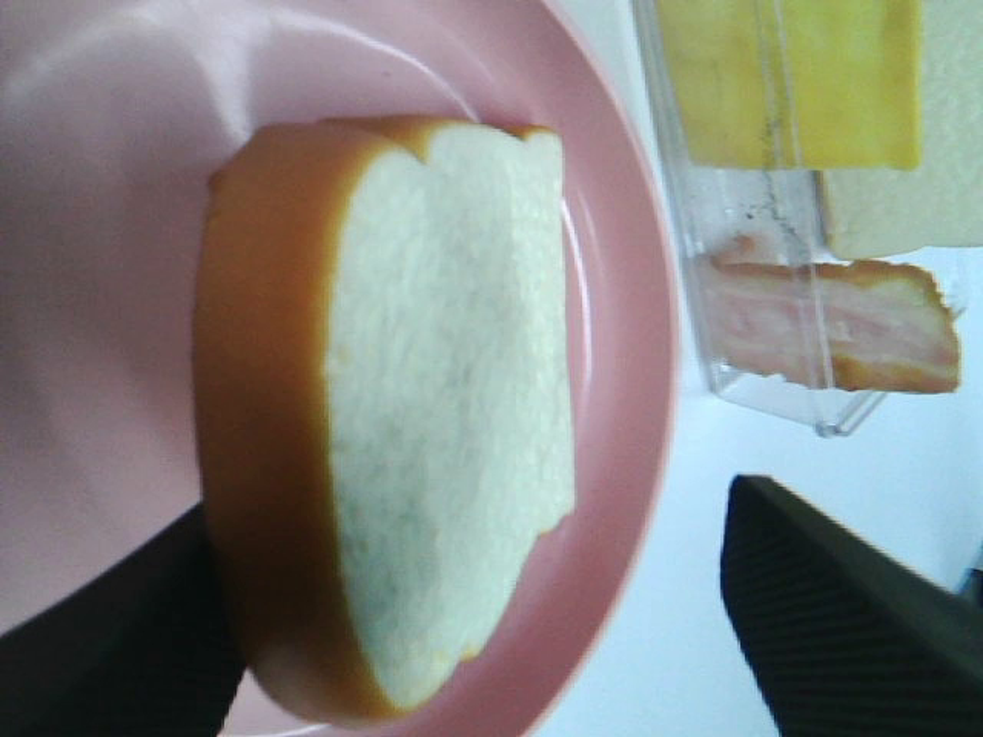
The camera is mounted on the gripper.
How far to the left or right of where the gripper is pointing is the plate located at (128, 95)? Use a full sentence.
The left/right gap between the gripper fingers and the plate measures 70 mm left.
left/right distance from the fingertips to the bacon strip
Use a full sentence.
To be in line with the bacon strip, the fingertips should slide 125 mm right.
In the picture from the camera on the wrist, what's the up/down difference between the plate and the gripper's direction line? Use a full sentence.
Aligning the fingers with the plate, as seen in the wrist camera, takes a vertical move of 63 mm up.
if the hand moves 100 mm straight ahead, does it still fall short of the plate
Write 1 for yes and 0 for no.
0
